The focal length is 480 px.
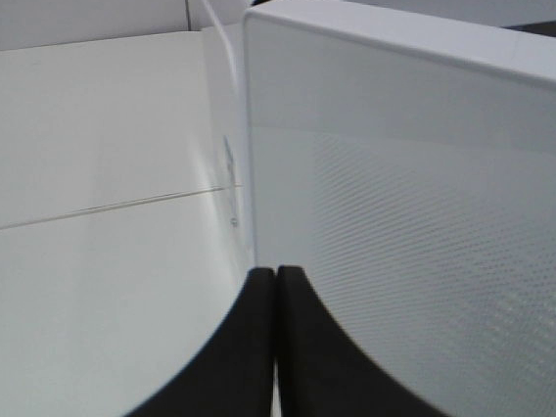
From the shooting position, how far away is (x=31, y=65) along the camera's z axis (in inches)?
33.75

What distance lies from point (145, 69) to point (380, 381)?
81.9 centimetres

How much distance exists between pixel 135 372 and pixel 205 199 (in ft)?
0.667

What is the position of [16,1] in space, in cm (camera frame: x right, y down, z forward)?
(-48.1, -38.0, 86.9)

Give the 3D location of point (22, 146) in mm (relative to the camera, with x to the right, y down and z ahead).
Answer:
(-329, -80, 620)

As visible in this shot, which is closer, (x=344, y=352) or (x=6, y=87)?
(x=344, y=352)

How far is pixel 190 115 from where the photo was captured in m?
0.668

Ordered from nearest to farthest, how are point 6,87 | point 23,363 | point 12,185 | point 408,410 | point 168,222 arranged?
point 408,410, point 23,363, point 168,222, point 12,185, point 6,87

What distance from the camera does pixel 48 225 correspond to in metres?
0.482

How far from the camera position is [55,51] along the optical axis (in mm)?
910

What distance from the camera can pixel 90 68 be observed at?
829mm

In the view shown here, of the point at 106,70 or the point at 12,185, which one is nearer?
the point at 12,185

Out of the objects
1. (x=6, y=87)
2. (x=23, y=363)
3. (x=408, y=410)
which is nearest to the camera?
(x=408, y=410)

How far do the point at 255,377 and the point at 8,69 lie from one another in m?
0.945

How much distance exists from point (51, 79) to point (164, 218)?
0.472 m

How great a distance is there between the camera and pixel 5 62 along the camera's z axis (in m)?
0.874

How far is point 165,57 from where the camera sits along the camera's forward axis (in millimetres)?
853

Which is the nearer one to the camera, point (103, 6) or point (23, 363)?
point (23, 363)

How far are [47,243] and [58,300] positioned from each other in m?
0.082

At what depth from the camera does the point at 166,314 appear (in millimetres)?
383

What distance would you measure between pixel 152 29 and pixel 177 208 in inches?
23.74

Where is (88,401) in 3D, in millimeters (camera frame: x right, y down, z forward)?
(-124, 126, 328)

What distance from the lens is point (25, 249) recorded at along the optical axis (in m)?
0.455
